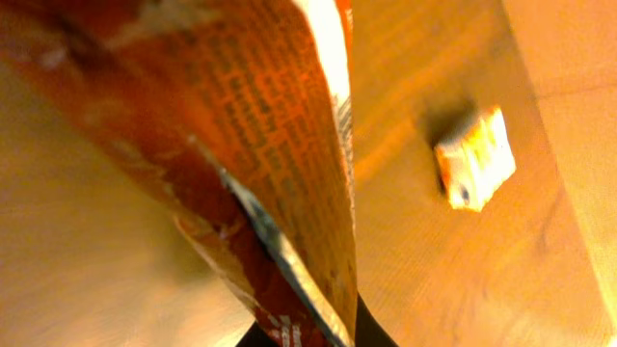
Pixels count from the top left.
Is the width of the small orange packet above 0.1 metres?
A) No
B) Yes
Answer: A)
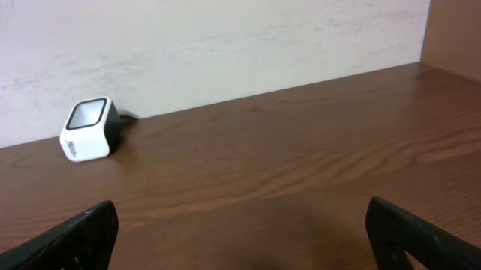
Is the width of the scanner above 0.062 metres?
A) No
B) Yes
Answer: B)
